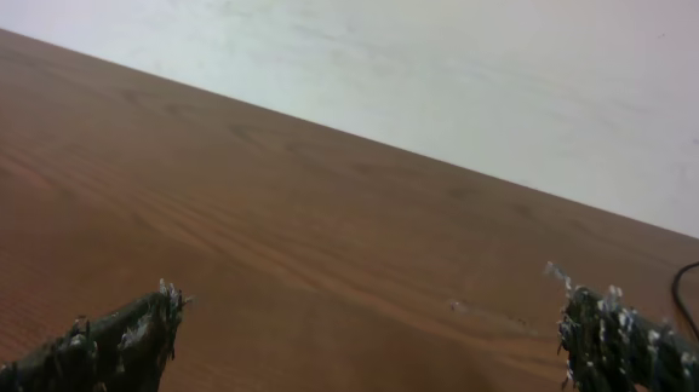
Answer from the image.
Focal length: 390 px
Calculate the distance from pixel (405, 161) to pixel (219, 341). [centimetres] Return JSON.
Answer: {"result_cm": 39.0}
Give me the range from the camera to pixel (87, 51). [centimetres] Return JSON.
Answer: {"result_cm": 73.9}
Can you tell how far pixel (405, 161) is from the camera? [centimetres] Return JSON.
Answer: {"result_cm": 59.3}
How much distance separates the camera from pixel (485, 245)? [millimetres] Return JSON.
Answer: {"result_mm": 445}
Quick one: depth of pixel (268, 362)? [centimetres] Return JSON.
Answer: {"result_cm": 27.7}
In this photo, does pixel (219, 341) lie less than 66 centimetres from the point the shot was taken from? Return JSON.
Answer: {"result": true}
